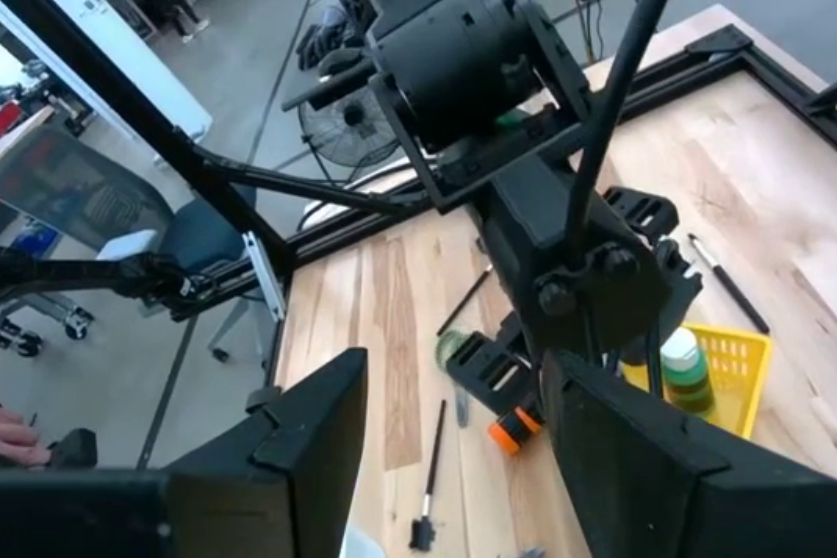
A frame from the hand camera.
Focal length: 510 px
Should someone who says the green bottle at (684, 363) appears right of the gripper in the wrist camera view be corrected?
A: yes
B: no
B: no
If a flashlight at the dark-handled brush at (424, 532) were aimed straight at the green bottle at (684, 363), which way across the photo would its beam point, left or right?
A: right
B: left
A: right
